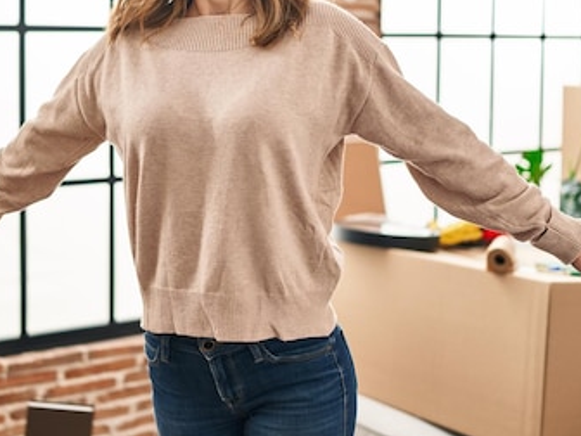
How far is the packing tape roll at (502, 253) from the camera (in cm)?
223.8
